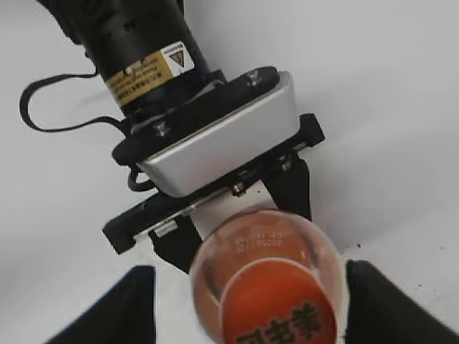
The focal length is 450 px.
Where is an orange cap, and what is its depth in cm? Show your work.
Position in the image: (278, 314)
Edges: (222, 324), (335, 324)
Size in pixels = 335 - 222 = 113 px
Physical size ≈ 2.9 cm
Depth = focal length * physical size / size in pixels = 450 * 2.9 / 113 = 11.5 cm
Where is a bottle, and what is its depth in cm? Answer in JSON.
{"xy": [268, 278], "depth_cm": 11.8}
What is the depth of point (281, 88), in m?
0.190
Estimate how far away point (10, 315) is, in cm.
35.2
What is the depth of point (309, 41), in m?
0.353
